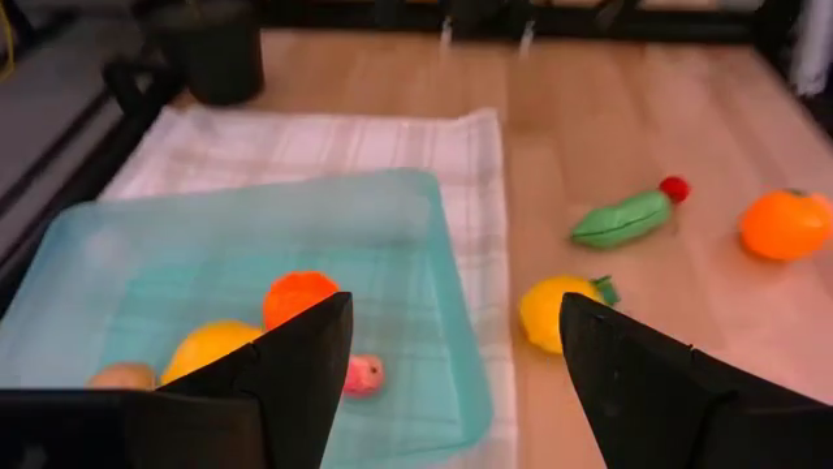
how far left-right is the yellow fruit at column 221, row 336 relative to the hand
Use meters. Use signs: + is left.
0.130
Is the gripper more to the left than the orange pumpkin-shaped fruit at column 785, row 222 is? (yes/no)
yes
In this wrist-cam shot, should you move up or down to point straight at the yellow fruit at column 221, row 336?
down
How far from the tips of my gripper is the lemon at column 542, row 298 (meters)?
0.178
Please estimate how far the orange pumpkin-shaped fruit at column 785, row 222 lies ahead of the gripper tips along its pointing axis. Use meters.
0.201
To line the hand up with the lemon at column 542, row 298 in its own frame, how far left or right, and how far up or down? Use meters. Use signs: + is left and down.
[-0.068, 0.074]
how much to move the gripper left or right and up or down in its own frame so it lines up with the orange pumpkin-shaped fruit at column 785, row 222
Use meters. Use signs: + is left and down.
[-0.261, 0.039]
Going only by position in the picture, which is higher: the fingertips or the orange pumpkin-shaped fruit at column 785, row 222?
the orange pumpkin-shaped fruit at column 785, row 222
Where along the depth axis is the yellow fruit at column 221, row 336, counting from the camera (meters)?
0.252
